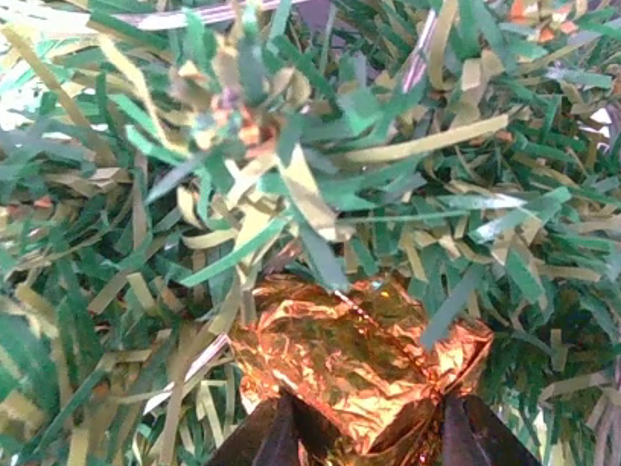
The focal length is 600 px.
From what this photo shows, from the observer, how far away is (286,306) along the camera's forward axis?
3.77 inches

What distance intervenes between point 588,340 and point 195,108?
0.08 m

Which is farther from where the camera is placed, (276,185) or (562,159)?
(562,159)

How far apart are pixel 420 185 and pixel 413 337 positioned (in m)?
0.03

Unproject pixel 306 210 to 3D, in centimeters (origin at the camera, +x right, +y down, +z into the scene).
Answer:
(0.0, -0.2, 6.4)

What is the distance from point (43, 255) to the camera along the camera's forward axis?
78mm

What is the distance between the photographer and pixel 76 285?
0.268ft

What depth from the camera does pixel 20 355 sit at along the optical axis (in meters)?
0.07

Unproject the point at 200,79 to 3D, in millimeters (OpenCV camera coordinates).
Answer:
(-12, -17, 65)

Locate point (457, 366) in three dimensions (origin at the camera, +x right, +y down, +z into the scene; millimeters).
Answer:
(22, 20, 87)

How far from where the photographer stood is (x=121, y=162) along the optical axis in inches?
3.40

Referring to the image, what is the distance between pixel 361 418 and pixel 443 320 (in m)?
0.02

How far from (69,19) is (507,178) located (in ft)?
0.23

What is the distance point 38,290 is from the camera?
8.0cm

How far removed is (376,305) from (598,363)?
3.8 cm

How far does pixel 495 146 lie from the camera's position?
0.08 meters

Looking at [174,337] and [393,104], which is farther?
[174,337]

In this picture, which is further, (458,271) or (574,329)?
(574,329)

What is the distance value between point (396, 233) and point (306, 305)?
24 millimetres

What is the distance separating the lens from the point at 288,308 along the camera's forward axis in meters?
0.10

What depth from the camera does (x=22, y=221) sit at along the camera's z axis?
0.07 metres
